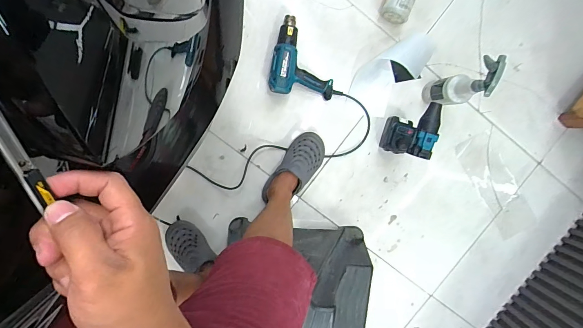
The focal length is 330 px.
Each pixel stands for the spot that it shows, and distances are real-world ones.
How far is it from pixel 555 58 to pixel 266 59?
47.08 inches

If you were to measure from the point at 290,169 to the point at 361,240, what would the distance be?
0.36m

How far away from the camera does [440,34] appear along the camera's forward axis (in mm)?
1097

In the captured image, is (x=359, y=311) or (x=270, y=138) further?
(x=270, y=138)

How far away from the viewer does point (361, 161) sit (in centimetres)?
109.6

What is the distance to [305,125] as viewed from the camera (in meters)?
1.07

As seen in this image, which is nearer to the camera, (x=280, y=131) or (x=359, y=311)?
(x=359, y=311)

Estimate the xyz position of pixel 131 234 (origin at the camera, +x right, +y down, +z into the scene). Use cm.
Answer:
(-10.6, 4.7, 21.5)

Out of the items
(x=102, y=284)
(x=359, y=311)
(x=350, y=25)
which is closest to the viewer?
(x=102, y=284)

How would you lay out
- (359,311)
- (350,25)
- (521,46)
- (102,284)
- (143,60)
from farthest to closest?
(521,46)
(350,25)
(359,311)
(143,60)
(102,284)

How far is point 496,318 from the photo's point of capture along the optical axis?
1.12 meters

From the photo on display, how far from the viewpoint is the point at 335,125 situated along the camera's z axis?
107.6 cm

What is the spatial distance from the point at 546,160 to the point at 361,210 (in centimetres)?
80.8

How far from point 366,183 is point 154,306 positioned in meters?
0.96

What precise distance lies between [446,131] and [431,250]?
432 millimetres

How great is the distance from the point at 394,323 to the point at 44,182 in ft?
3.95

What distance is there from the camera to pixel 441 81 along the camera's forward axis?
103.9 centimetres

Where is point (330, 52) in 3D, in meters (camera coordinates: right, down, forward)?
(0.128, -0.364, 1.058)

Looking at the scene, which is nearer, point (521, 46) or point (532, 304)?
point (532, 304)

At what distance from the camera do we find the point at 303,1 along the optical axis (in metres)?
1.03

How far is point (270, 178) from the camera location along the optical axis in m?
1.04

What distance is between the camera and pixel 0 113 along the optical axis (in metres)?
0.19

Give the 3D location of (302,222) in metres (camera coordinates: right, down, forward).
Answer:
(0.036, 0.196, 1.093)
